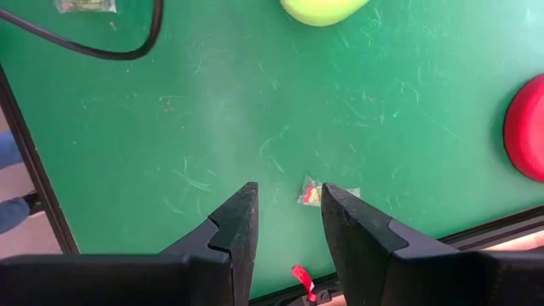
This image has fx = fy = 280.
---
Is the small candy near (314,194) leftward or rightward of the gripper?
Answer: Right
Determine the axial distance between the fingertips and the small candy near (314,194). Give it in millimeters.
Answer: Approx. 211 millimeters
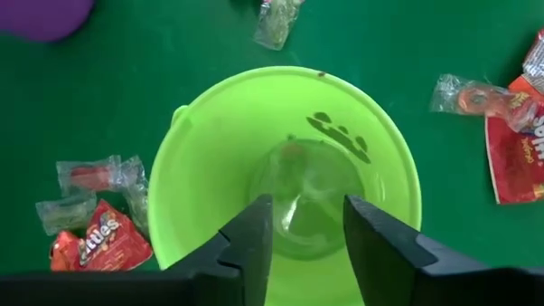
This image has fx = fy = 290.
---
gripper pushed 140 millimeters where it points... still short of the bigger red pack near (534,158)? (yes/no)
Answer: No
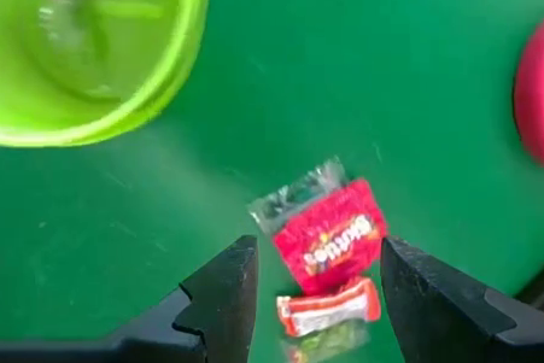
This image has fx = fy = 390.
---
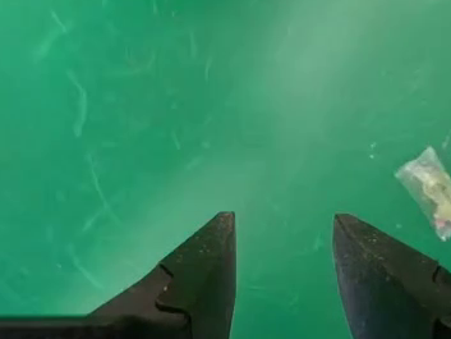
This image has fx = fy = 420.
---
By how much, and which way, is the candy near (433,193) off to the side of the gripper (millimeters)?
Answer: Right 146 millimeters
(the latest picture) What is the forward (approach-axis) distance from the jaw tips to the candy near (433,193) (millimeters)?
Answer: Approx. 223 millimeters
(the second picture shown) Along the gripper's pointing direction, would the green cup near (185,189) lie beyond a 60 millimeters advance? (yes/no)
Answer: Yes
